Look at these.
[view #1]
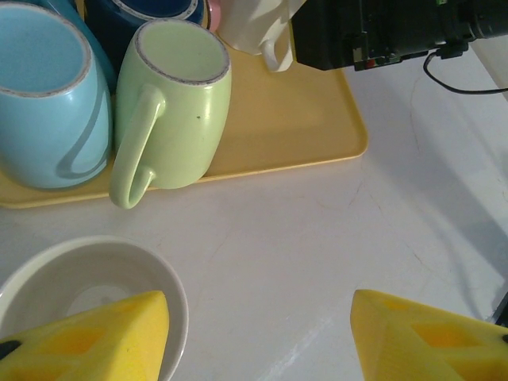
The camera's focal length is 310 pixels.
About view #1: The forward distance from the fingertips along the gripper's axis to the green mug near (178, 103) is 0.116 m.
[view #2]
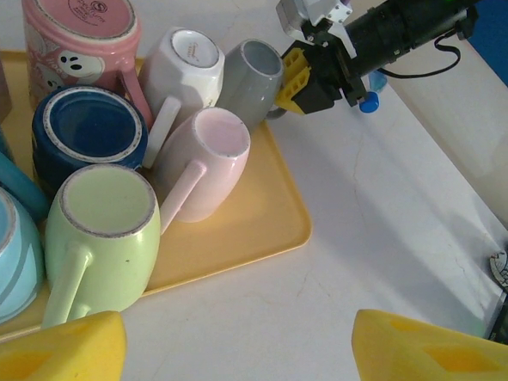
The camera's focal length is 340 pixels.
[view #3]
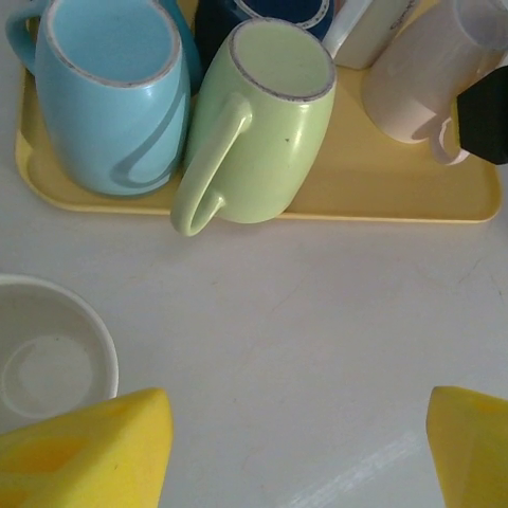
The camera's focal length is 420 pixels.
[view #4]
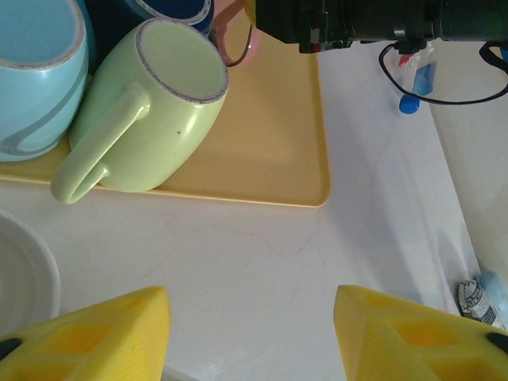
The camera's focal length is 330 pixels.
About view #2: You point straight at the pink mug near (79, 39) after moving 0.115 m left and 0.073 m up.
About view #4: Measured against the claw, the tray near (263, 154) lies right.
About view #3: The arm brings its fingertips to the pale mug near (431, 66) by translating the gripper 0.095 m right, 0.065 m up and 0.253 m forward.
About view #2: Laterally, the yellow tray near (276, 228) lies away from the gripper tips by 0.046 m right.
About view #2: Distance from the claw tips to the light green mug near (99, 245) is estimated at 0.130 m.
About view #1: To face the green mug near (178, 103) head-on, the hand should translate 0.046 m left and 0.039 m up.
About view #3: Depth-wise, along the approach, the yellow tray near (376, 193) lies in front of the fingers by 0.262 m.
